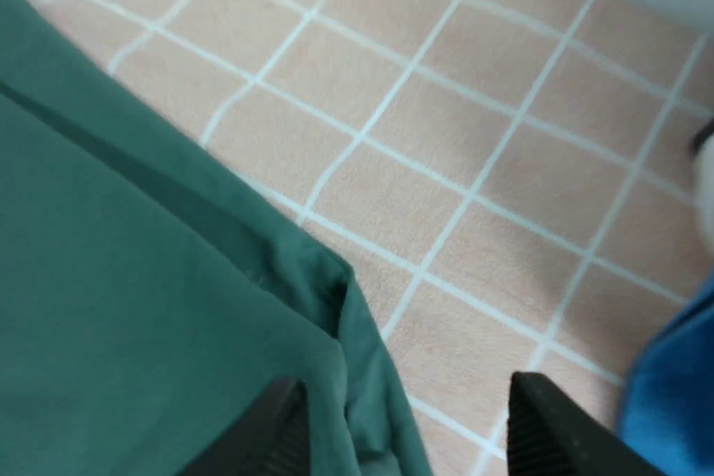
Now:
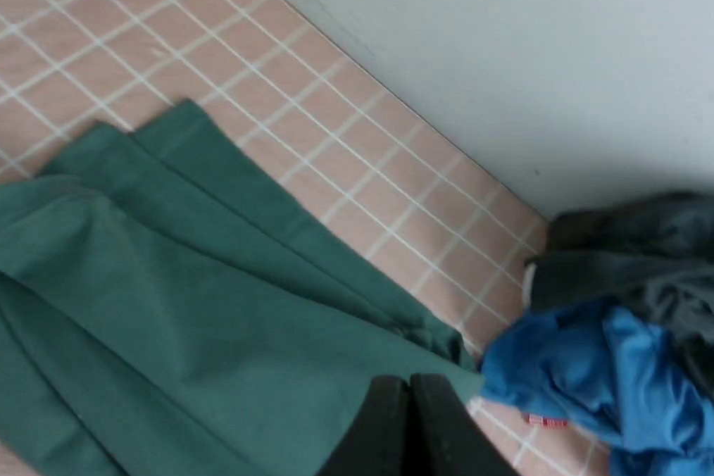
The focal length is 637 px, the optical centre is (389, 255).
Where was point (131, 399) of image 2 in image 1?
out of view
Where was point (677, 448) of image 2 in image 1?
out of view
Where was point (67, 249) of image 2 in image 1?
out of view
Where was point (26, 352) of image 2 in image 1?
out of view
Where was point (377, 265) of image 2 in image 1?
[333, 215]
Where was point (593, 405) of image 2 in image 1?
out of view
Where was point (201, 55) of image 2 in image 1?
out of view
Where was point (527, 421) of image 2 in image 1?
out of view
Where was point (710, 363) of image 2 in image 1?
out of view
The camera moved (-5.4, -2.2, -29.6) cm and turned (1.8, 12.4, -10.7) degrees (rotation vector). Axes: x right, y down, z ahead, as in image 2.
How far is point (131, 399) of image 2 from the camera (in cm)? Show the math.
Match in image 1: out of view, so can't triangulate
Depth ~ 38.2 cm
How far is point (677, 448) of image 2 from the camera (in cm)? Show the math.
Match in image 1: out of view, so can't triangulate
Depth ~ 41.2 cm
